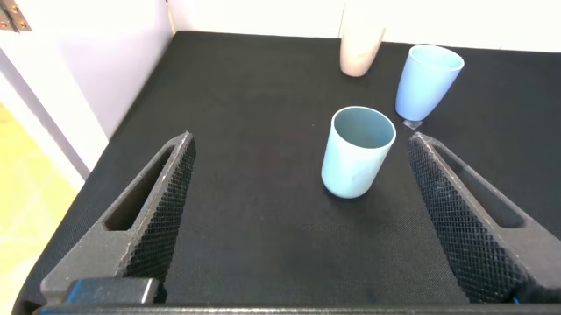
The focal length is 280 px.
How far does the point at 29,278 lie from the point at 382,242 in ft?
1.211

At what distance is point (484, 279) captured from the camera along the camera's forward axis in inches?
3.00

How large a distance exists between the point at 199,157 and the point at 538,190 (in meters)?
0.472

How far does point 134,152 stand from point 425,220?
0.401 metres

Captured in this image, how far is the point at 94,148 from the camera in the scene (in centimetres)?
41.2

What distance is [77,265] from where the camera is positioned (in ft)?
0.225

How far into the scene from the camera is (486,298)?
0.075 meters

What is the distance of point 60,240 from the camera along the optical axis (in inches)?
12.11

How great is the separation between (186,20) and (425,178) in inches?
28.12

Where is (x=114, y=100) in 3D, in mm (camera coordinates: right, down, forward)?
(-251, -88, 440)

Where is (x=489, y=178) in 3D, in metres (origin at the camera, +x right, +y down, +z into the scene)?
(0.300, 0.031, 0.392)

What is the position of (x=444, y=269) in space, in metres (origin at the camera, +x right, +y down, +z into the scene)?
(0.182, 0.121, 0.300)

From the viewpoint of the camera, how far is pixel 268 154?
414mm

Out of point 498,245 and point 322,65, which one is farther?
point 322,65

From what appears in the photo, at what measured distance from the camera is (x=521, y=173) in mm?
405

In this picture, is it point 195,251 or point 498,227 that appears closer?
point 498,227

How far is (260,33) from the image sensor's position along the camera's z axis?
692mm

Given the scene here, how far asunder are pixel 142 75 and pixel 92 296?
0.550 meters

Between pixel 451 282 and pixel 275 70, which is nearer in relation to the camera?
pixel 451 282

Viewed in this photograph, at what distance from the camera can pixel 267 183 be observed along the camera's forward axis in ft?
1.234

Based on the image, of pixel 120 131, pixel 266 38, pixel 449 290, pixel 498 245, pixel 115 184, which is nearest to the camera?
pixel 498 245

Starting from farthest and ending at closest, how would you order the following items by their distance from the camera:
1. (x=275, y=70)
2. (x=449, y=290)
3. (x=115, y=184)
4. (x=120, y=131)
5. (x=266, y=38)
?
(x=266, y=38) > (x=275, y=70) > (x=120, y=131) > (x=115, y=184) > (x=449, y=290)

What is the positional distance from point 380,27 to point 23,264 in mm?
1314
